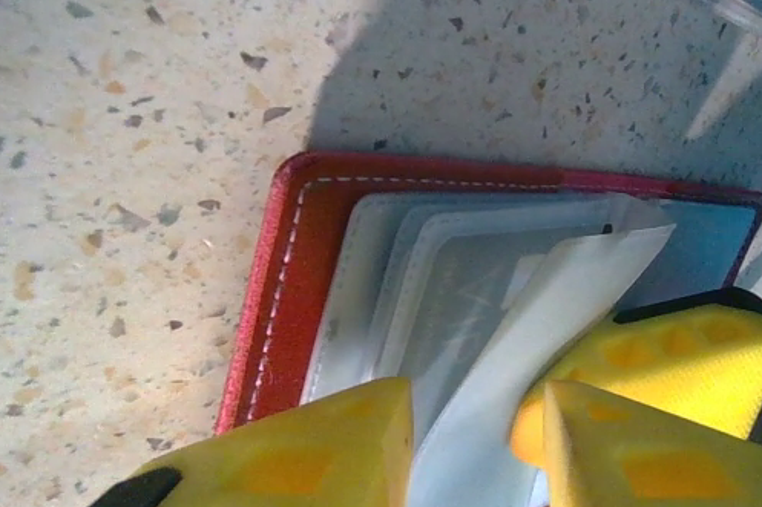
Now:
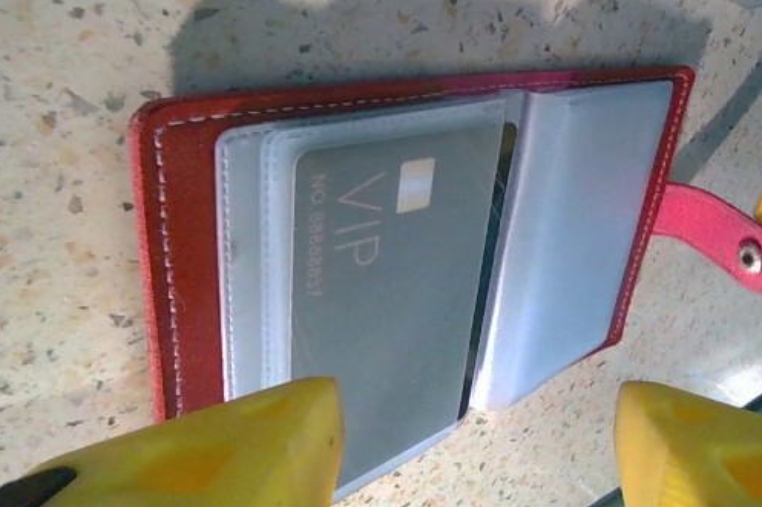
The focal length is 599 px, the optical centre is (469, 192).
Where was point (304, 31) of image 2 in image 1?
[381, 125]
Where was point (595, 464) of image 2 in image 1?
out of view
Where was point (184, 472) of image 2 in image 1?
on the gripper
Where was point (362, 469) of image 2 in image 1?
out of view
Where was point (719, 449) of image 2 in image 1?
on the gripper
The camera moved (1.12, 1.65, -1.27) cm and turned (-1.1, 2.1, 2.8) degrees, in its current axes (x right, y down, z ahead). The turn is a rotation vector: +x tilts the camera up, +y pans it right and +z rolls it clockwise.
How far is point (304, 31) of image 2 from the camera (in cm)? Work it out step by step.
Match in image 1: (381, 125)
Lens distortion: small
Without the rotation = (381, 125) rotated by (1.1, -2.1, -2.8) degrees = (355, 118)
Disparity in y = 118 − 31 = 87 px
Pixels from centre = 118 − 192 = -74 px
Depth = (focal length × move down − pixels from centre × move ahead) ÷ disparity = (599 × 1.65 − (-74) × (-1.27)) ÷ 87 = (988.35 − 93.98) ÷ 87 = 894.37 ÷ 87 = 10.3 cm
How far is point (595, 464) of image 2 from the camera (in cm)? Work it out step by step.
Match in image 1: out of view, so can't triangulate
Depth ≈ 28.3 cm
